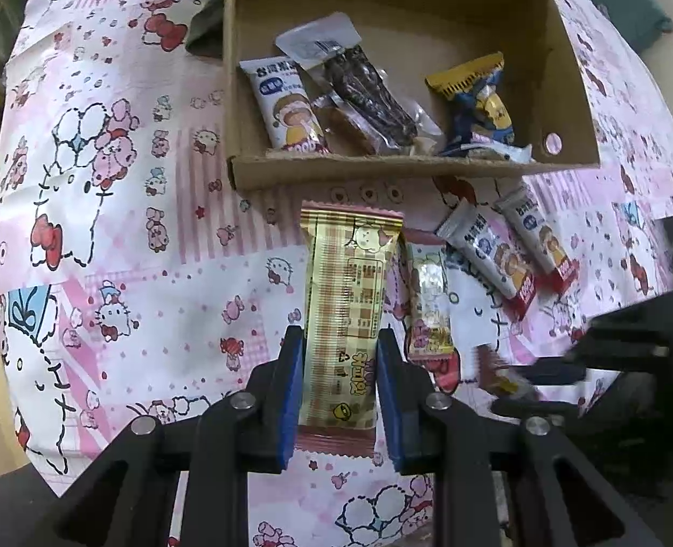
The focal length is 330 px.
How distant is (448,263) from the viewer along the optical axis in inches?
9.86

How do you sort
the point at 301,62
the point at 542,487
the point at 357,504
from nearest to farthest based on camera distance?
the point at 542,487, the point at 357,504, the point at 301,62

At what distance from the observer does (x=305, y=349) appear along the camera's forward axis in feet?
0.375

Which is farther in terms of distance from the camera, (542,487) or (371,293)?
(371,293)

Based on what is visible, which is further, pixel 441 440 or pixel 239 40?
pixel 239 40

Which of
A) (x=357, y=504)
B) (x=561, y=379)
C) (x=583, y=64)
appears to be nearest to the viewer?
(x=561, y=379)

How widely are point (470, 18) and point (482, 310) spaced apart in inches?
11.47

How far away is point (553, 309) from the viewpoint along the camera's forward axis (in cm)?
26.2

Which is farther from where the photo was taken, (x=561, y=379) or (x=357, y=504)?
(x=357, y=504)

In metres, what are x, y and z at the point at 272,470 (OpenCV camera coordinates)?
(-0.015, 0.047, 0.068)

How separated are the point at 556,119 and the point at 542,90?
33 mm

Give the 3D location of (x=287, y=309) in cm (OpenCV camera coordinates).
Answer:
(-3.2, 2.3, 21.2)

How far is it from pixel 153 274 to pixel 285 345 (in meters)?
0.133

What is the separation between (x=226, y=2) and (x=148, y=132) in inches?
5.07

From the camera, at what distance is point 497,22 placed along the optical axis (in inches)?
9.66

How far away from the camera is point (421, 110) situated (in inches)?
9.79

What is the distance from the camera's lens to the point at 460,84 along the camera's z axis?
9.52 inches

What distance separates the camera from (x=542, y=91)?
0.236 metres

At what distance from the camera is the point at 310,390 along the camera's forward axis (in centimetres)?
11.5

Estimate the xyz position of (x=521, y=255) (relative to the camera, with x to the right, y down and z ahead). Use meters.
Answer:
(0.168, -0.015, 0.268)

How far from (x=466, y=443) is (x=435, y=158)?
0.133 m

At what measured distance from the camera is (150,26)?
0.696 ft

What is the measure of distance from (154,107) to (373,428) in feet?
0.859
